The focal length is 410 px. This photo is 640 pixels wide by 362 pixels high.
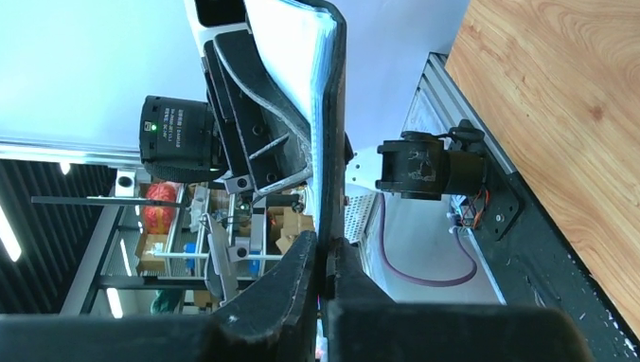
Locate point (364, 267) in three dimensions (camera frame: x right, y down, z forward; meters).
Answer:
(0.123, 0.233, 1.082)

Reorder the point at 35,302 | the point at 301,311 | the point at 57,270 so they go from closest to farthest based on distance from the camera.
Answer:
the point at 301,311 < the point at 35,302 < the point at 57,270

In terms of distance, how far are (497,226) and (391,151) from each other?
0.557ft

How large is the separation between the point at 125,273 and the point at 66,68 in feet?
13.101

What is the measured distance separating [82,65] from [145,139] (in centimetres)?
52.9

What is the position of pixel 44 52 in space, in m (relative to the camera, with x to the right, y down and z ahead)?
(-0.462, -0.215, 0.707)

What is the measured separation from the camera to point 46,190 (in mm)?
3662

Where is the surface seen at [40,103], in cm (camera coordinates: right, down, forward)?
(-51.1, -14.1, 77.0)

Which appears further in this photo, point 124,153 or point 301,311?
point 124,153

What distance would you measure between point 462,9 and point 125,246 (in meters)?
4.382

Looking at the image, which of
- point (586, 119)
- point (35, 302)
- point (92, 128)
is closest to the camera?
point (586, 119)

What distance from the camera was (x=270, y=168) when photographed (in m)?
0.245

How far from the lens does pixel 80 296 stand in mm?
4037

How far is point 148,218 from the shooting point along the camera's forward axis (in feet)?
14.269

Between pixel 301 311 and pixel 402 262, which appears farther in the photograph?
pixel 402 262

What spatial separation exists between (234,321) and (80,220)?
4.895 meters

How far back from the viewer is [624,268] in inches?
13.43

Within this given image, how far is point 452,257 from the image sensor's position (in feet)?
2.098

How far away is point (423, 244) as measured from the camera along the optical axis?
74.6cm

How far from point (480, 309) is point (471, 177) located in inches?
21.48

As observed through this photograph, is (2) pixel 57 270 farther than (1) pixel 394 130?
Yes

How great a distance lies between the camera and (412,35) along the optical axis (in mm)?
752

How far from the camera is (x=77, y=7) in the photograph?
2.171 ft
